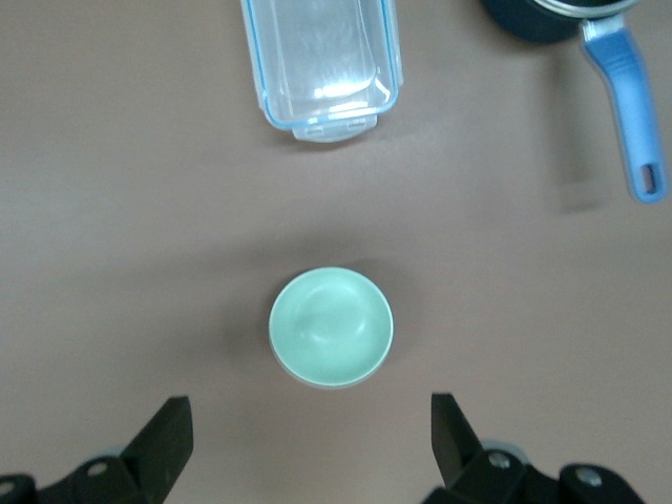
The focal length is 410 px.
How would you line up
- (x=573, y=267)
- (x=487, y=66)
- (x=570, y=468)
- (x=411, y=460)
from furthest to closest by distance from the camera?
(x=411, y=460)
(x=573, y=267)
(x=487, y=66)
(x=570, y=468)

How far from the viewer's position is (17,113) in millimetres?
457

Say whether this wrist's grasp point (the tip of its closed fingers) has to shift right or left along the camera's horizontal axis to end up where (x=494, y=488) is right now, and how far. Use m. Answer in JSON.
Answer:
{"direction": "right", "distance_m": 0.047}

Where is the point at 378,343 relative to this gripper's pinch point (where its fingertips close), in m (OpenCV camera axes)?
(0.056, 0.042, 0.297)

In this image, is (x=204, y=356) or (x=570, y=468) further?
(x=204, y=356)

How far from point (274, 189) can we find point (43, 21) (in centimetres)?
31.0

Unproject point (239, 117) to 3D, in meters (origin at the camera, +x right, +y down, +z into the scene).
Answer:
(-0.110, -0.153, 0.453)

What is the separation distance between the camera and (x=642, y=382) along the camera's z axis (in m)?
0.486

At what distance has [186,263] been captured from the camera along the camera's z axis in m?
0.480

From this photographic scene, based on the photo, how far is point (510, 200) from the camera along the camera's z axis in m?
0.459

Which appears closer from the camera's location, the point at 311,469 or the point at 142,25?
the point at 142,25

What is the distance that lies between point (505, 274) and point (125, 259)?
17.65 inches

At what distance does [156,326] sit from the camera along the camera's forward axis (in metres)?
0.492

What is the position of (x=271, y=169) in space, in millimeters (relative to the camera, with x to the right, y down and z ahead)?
(-76, -95, 461)

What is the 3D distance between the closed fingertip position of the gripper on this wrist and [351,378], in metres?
0.300

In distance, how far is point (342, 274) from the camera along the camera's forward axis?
458 millimetres

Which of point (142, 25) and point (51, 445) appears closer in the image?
point (142, 25)

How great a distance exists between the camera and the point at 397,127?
45.1 cm

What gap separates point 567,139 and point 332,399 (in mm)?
407

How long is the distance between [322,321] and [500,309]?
210 millimetres

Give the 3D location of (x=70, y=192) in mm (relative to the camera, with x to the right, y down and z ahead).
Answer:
(-312, -71, 470)

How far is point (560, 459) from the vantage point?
0.503m

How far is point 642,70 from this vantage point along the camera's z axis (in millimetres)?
346

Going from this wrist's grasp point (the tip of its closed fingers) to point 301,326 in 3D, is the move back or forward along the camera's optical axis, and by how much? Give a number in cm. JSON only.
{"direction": "forward", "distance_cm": 31.0}

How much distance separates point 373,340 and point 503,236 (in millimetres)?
191

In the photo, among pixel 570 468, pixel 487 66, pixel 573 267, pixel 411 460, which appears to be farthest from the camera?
pixel 411 460

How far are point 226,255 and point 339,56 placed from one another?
0.250m
